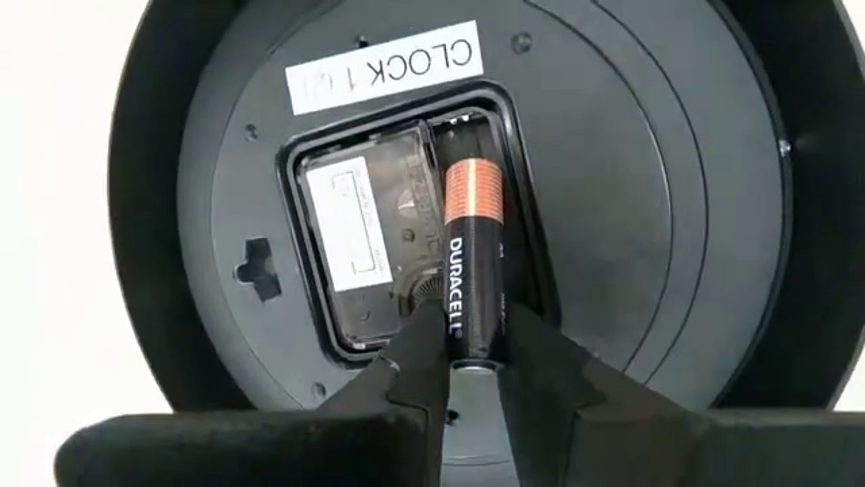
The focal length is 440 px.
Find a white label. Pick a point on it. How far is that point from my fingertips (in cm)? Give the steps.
Where the fingertips would meet: pixel (471, 319), depth ≈ 10.9 cm
White label: pixel (419, 61), depth ≈ 11.6 cm
Forward = object depth - fingertip depth = 11.6 - 10.9 = 0.7 cm
Right of the fingertips ≈ -1.3 cm
Down from the fingertips ≈ -6.7 cm
Distance = √(forward² + right² + down²) = √(0.7² + (-1.3)² + (-6.7)²) = 6.9 cm
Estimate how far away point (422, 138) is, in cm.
11.4
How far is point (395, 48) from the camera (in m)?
0.12
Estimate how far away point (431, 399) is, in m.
0.06
